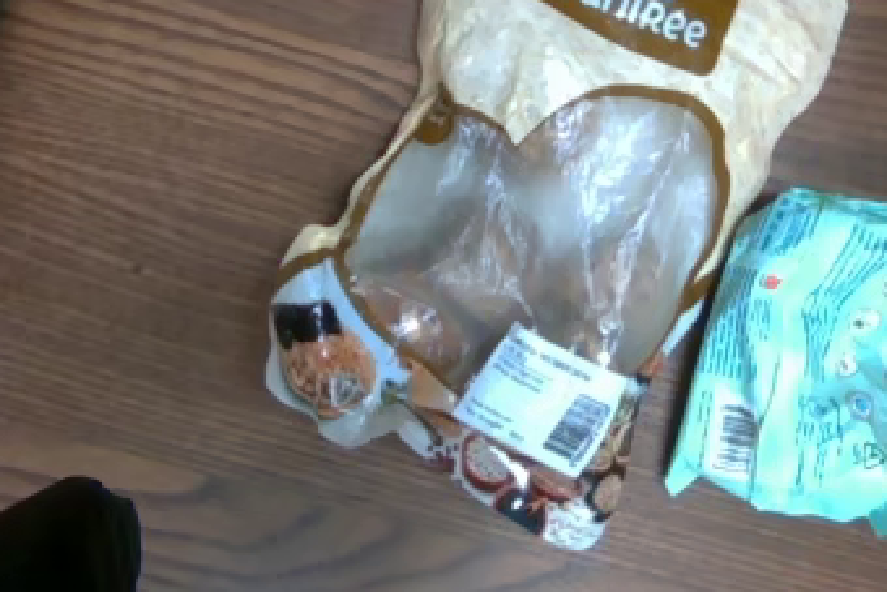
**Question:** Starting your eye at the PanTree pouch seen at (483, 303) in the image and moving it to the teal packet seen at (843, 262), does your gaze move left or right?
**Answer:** right

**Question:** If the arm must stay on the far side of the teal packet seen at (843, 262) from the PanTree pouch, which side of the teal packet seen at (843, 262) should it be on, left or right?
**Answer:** right

